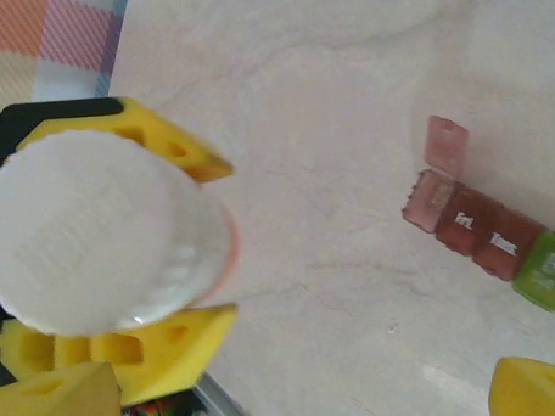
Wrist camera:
Query: At what distance from the camera does the containers located at (497, 239) appear?
A. 284 millimetres B. 1348 millimetres C. 130 millimetres D. 619 millimetres
Result: A.
Query: For this photo, is the ribbed cap located at (94, 231) or the spot at (275, 316) closer to the camera?
A. the spot at (275, 316) B. the ribbed cap located at (94, 231)
Result: B.
Query: What is the Euclidean distance between the ribbed cap located at (94, 231) and the containers located at (497, 239)?
A. 254 millimetres B. 180 millimetres
Result: A.
Query: depth of the spot at (21, 277)
A. 35 millimetres B. 21 millimetres C. 57 millimetres D. 94 millimetres
Result: D.
Query: Say the depth of the spot at (122, 301).
A. 53 millimetres B. 95 millimetres
Result: B.
Query: How distant is the spot at (534, 376) from the spot at (275, 316)?
A. 143 millimetres B. 373 millimetres C. 231 millimetres D. 89 millimetres
Result: B.
